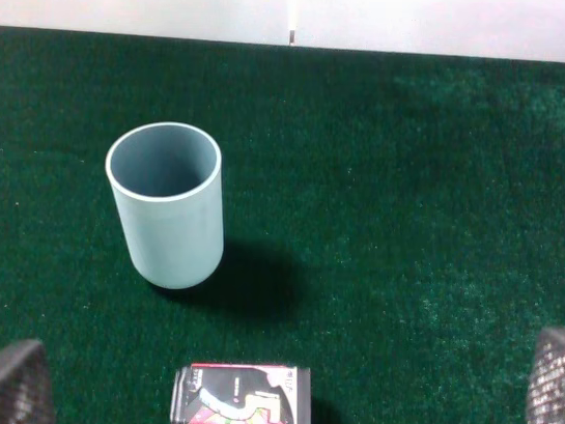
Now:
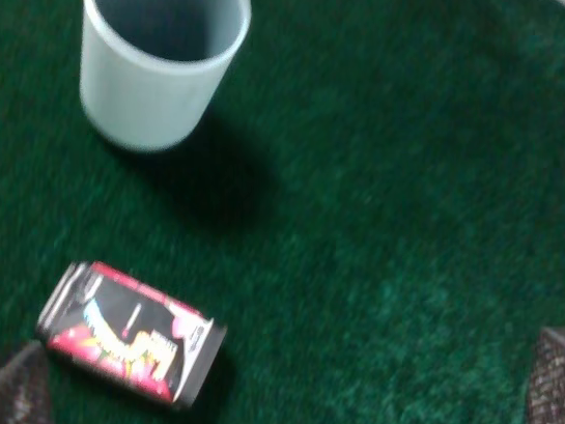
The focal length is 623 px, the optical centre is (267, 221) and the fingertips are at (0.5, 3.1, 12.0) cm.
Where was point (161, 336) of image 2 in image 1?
[263, 391]
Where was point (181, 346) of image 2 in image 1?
[282, 391]
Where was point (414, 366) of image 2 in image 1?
[480, 348]
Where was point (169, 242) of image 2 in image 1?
[242, 342]
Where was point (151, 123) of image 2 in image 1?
[188, 252]
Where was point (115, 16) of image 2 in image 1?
[135, 185]
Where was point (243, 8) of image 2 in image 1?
[211, 141]
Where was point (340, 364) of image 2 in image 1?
[420, 372]
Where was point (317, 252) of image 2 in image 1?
[357, 299]
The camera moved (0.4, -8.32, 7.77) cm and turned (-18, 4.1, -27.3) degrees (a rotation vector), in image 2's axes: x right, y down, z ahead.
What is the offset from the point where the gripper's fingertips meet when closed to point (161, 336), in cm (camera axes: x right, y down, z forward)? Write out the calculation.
In image 1: (263, 391)
Lens distortion: small
Without the rotation = (263, 391) rotated by (18, -4.1, 27.3) degrees = (190, 168)
Shift in y = 168 - 336 = -168 px
Pixels from centre = 168 - 221 = -53 px
Depth = (focal length * move down - pixels from centre * move ahead) / shift = (623 * (-8.32) - (-53) * 7.77) / (-168) = (-5183.36 - (-411.81)) / (-168) = -4771.55 / (-168) = 28.4 cm
Right of the camera = (x - centre x) * depth / focal length = (161 - 267) * 28.4 / 623 = -4.8 cm
Down from the camera = (y - centre y) * depth / focal length = (336 - 221) * 28.4 / 623 = 5.2 cm
Offset = (right, down, depth) - fingertips = (-4.8, 5.2, 28.4) - (0.5, 3.1, 12.0) = (-5.3, 2.1, 16.4) cm
Between the fingers? no
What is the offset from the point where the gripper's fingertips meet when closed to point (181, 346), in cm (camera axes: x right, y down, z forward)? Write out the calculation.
In image 1: (282, 391)
Lens distortion: small
Without the rotation = (282, 391) rotated by (18, -4.1, 27.3) degrees = (207, 177)
Shift in y = 177 - 346 = -169 px
Pixels from centre = 177 - 221 = -44 px
Depth = (focal length * move down - pixels from centre * move ahead) / shift = (623 * (-8.32) - (-44) * 7.77) / (-169) = (-5183.36 - (-341.88)) / (-169) = -4841.48 / (-169) = 28.6 cm
Right of the camera = (x - centre x) * depth / focal length = (181 - 267) * 28.6 / 623 = -3.9 cm
Down from the camera = (y - centre y) * depth / focal length = (346 - 221) * 28.6 / 623 = 5.7 cm
Offset = (right, down, depth) - fingertips = (-3.9, 5.7, 28.6) - (0.5, 3.1, 12.0) = (-4.4, 2.6, 16.6) cm
Between the fingers? no
